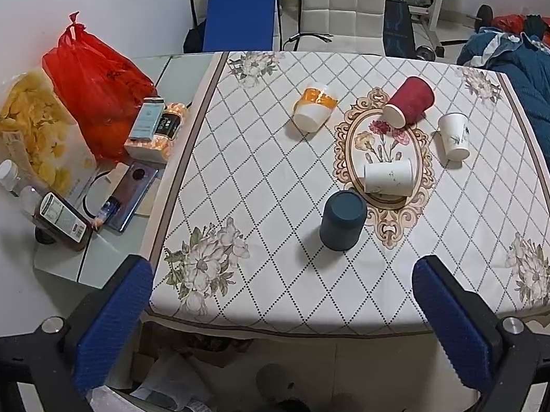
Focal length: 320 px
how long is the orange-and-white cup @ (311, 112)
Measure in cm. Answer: 11.1 centimeters
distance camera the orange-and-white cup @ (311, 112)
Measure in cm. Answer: 63.2 centimeters
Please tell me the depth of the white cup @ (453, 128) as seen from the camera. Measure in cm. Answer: 59.4 centimeters
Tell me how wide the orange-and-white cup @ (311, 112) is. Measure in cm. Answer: 7.0 centimeters
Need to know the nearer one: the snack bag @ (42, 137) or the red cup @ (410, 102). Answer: the snack bag
